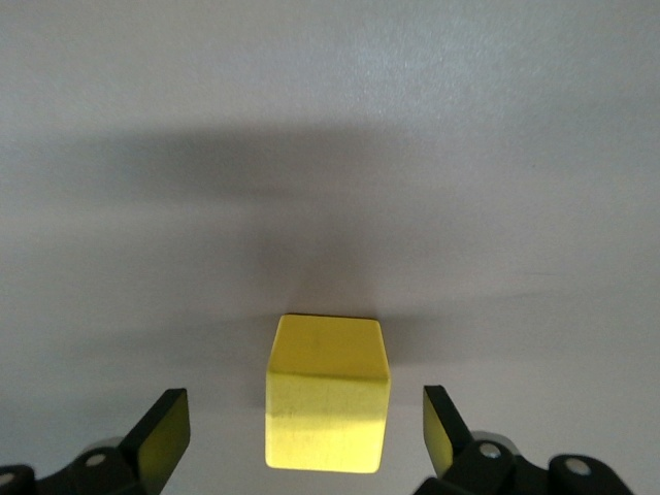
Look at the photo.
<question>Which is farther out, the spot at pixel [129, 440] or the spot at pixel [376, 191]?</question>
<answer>the spot at pixel [376, 191]</answer>
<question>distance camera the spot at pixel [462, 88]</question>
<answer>164 millimetres</answer>
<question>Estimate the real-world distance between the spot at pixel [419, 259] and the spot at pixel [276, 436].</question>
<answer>99 millimetres</answer>
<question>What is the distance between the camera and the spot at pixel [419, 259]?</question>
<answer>188 millimetres</answer>
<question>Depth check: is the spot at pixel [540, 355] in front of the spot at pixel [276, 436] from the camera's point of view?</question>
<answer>no</answer>
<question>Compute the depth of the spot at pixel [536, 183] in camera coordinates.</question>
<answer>176 millimetres</answer>
